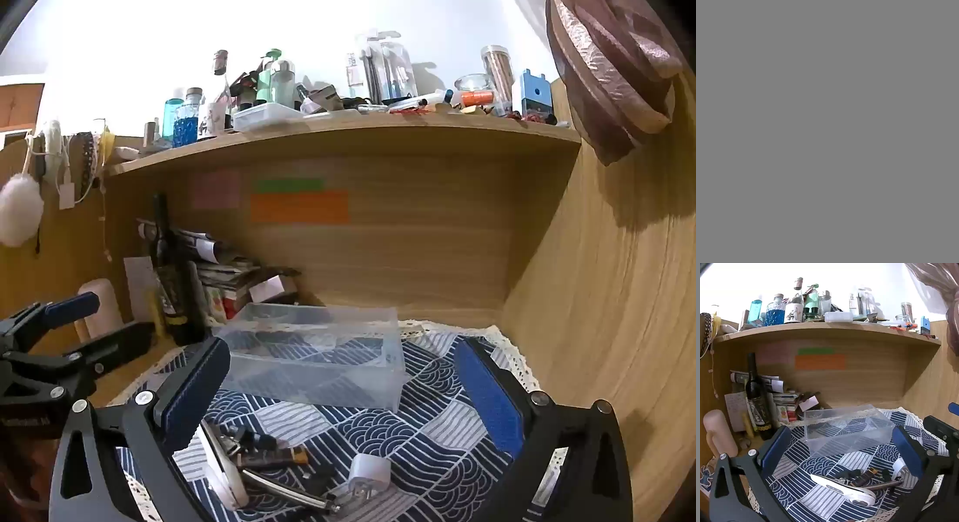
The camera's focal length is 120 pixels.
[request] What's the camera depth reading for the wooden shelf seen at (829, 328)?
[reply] 0.266 metres.
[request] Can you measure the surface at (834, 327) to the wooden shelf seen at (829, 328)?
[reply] 0.017 metres.
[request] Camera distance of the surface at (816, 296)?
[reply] 0.326 metres.
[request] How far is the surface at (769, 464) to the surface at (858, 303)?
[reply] 0.527 metres.
